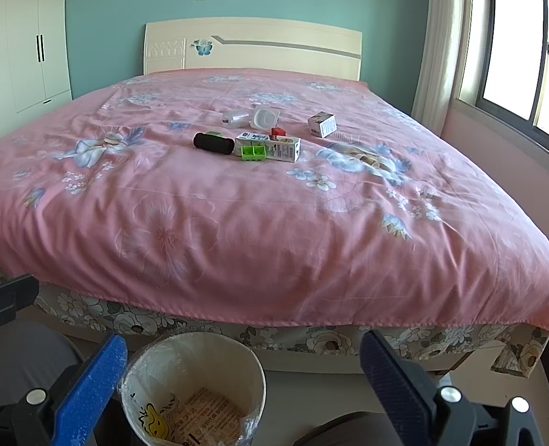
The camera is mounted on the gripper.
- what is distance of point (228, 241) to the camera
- about 0.386 m
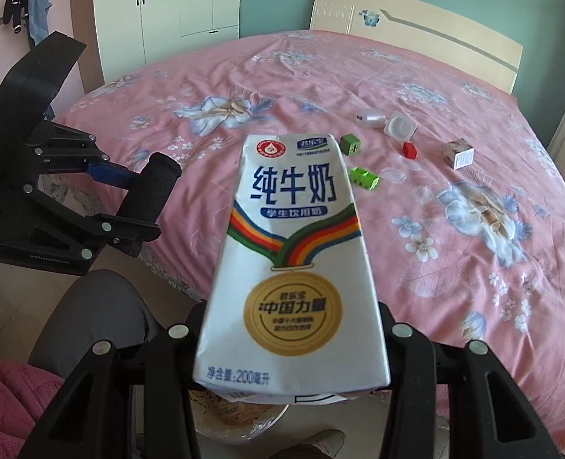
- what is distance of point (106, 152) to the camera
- about 0.456 m
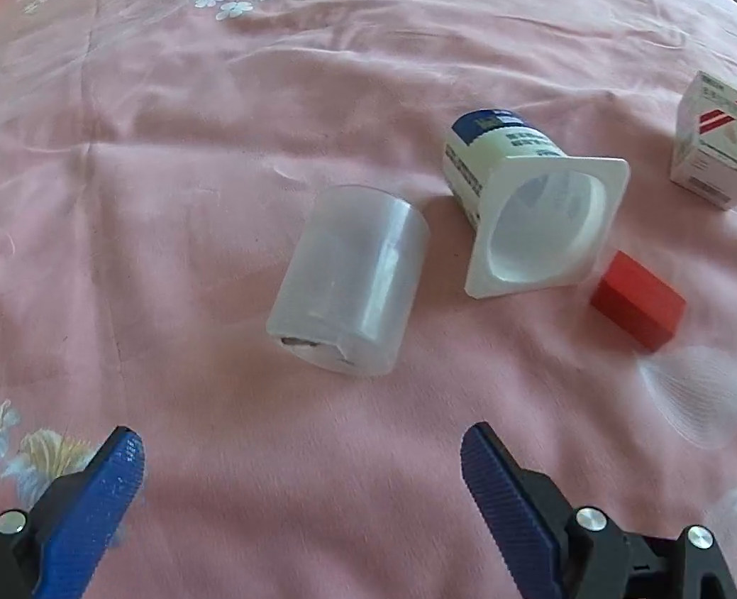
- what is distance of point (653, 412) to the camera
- about 0.147 m
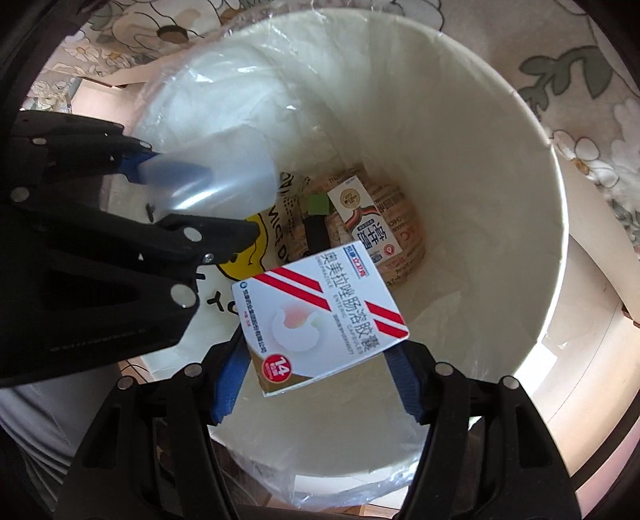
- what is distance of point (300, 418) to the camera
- about 0.134 m
